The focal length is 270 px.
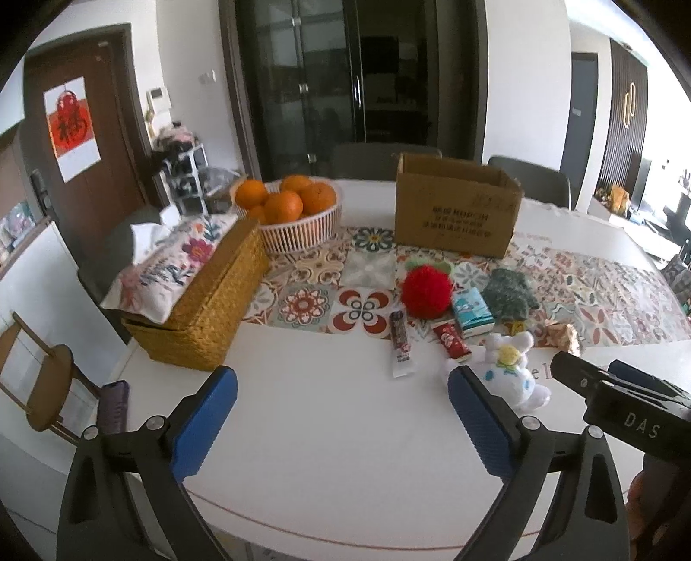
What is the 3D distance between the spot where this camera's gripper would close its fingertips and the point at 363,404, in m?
0.19

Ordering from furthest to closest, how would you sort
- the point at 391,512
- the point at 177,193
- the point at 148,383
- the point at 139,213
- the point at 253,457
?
1. the point at 177,193
2. the point at 139,213
3. the point at 148,383
4. the point at 253,457
5. the point at 391,512

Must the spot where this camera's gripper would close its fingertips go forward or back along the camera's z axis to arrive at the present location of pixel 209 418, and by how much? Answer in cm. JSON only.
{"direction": "back", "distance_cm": 4.6}

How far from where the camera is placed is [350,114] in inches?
53.90

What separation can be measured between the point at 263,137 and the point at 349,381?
1808mm

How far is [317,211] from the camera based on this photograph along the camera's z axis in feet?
1.58

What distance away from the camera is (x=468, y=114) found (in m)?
1.26

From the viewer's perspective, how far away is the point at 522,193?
14.24 inches

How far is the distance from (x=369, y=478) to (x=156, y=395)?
1.029 feet

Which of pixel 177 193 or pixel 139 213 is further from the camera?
pixel 177 193

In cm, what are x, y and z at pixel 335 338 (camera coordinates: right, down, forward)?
(-0.9, 6.2, 36.4)

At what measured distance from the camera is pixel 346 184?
30.03 inches

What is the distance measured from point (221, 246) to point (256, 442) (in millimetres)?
292

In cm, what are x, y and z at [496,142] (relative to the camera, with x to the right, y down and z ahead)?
(91.8, -89.7, 119.4)

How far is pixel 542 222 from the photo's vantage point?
1.894 ft

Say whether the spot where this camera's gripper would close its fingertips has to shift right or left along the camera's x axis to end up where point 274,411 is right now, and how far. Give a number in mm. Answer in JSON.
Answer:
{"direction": "left", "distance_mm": 82}

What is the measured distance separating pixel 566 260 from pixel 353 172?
2.184 feet

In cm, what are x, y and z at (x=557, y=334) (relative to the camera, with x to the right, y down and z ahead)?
(32.5, 6.2, 30.0)

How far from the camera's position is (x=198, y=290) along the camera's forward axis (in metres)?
0.32

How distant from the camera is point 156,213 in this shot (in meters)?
0.66

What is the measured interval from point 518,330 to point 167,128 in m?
2.19

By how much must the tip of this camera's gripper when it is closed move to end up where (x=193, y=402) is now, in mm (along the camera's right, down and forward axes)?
(-55, 5, -50)

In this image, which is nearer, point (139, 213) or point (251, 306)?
point (251, 306)

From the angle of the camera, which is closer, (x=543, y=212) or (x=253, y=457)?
(x=253, y=457)

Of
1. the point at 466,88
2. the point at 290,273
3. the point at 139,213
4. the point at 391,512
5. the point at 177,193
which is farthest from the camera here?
the point at 177,193

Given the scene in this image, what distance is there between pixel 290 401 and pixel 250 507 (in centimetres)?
14.3

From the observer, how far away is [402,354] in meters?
0.32
